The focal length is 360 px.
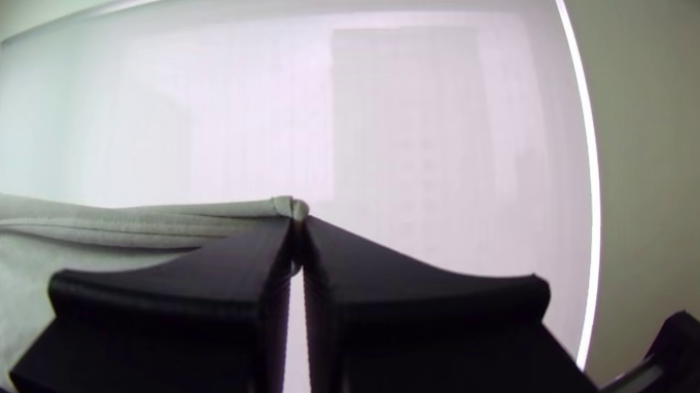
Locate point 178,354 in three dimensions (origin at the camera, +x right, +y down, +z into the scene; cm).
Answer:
(-2.0, 2.1, 3.8)

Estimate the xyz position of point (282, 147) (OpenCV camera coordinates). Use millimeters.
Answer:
(-116, -84, 598)

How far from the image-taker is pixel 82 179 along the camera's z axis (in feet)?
1.971

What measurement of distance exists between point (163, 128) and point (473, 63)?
0.601 m

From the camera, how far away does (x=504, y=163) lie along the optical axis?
59.8 cm

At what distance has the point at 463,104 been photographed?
0.597 meters

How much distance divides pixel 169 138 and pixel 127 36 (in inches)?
10.69

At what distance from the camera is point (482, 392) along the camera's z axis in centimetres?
3.6

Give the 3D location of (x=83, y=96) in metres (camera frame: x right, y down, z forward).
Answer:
(-0.587, -0.201, 0.599)

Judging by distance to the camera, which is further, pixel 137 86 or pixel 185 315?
pixel 137 86

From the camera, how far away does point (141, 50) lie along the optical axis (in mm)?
596

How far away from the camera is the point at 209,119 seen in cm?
59.8

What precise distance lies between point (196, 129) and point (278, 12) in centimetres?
27.3

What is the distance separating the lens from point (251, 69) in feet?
1.957

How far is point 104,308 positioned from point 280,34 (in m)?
0.648

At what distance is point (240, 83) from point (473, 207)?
47.2 centimetres

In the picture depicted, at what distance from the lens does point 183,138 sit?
598mm

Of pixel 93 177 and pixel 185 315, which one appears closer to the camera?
pixel 185 315

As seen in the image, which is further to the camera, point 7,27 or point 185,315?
point 7,27

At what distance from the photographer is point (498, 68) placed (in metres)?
0.597

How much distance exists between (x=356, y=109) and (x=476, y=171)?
23.8cm
